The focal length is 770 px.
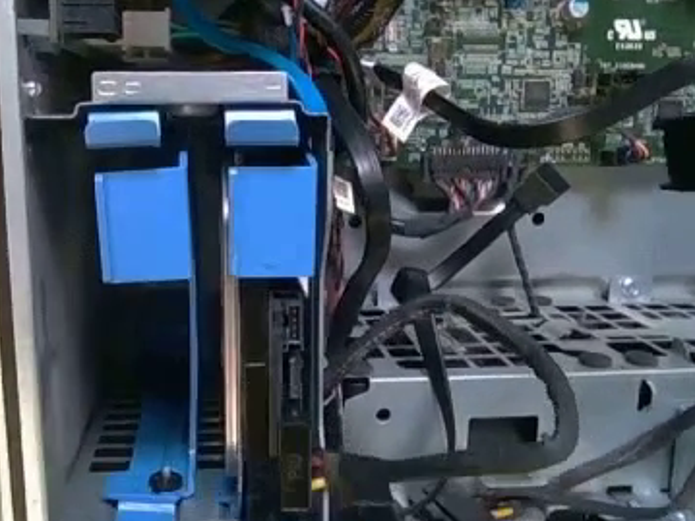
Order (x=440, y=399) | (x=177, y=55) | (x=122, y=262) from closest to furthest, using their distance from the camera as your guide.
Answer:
1. (x=122, y=262)
2. (x=177, y=55)
3. (x=440, y=399)

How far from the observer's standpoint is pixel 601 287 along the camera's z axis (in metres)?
0.361

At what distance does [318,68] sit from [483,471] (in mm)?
141

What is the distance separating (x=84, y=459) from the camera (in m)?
0.232

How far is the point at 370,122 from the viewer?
0.239 meters

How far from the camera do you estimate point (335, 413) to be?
0.825 ft

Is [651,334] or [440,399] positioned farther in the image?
[651,334]

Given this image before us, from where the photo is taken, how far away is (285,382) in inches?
7.61

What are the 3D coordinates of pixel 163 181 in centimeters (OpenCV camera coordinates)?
(-4.2, -1.8, 17.2)

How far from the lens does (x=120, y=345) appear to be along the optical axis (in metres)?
0.312

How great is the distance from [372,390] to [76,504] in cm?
9.9

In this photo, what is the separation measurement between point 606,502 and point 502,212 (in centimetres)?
11.4

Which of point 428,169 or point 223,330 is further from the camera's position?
point 428,169

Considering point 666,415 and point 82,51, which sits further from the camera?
point 666,415

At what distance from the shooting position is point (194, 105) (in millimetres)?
175

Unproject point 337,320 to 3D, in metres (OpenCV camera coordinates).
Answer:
(-0.004, 0.019, 0.244)

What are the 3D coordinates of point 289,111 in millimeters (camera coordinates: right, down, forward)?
(-14, -34, 176)

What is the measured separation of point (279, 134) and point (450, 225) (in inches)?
6.37

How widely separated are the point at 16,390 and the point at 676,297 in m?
0.299

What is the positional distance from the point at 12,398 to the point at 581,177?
264mm

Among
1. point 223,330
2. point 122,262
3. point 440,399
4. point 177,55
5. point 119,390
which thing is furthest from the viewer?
point 119,390

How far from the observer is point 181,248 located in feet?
0.578

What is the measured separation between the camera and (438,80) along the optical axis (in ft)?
0.751
